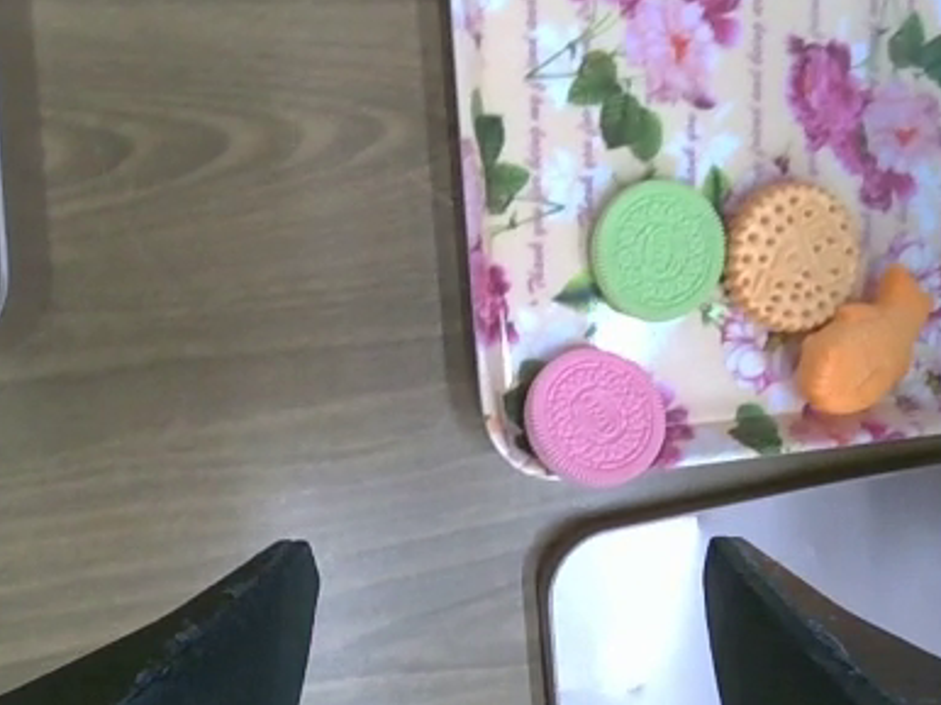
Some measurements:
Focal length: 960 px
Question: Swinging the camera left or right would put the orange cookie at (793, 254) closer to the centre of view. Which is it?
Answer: right

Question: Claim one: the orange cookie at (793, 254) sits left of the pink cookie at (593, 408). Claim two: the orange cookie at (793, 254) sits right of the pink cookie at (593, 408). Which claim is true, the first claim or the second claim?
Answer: the second claim

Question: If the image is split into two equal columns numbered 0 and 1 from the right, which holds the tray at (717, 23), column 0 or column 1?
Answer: column 0

